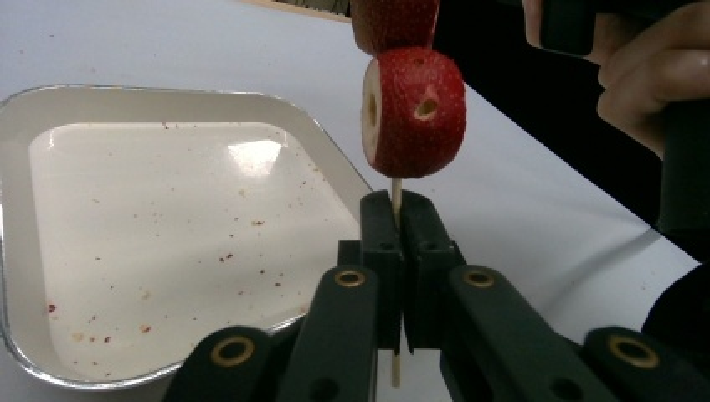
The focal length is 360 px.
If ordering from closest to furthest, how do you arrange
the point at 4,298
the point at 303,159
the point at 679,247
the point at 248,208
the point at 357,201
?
1. the point at 4,298
2. the point at 248,208
3. the point at 357,201
4. the point at 303,159
5. the point at 679,247

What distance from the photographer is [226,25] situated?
1.110 ft

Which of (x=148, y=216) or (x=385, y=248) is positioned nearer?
(x=385, y=248)

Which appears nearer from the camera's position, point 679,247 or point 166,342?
point 166,342

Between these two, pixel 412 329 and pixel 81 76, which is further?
pixel 81 76

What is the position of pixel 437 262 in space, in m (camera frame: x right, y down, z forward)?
(0.017, 0.012, 0.074)

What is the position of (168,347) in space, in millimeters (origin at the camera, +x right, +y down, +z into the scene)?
(-63, 49, 121)

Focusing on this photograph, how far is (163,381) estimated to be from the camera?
0.114 m

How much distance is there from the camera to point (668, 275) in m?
0.303

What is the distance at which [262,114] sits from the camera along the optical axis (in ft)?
0.773

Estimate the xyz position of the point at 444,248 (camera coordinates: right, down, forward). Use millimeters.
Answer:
(18, 10, 75)

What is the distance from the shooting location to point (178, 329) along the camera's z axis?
0.415ft

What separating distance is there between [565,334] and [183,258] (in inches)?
7.97

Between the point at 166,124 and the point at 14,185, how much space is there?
0.080 meters

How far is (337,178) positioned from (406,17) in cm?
13.9

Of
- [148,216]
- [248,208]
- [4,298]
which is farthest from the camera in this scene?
[248,208]

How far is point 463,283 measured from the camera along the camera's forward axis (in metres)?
0.068

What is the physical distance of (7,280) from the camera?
104mm

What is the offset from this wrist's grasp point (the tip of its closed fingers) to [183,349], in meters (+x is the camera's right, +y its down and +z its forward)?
(-0.068, 0.043, 0.009)

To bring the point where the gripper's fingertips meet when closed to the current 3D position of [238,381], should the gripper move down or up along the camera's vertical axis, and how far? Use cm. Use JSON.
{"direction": "down", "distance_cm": 1.8}

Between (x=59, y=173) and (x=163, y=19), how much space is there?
0.670 feet

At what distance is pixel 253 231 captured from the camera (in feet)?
0.556

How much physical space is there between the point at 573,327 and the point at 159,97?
267mm

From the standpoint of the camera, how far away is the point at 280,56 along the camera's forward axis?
0.335m

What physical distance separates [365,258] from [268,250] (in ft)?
0.326

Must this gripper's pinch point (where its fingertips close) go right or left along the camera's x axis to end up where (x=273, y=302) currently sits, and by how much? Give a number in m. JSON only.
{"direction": "left", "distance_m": 0.043}

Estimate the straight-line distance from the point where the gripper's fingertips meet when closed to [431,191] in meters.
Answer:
0.155
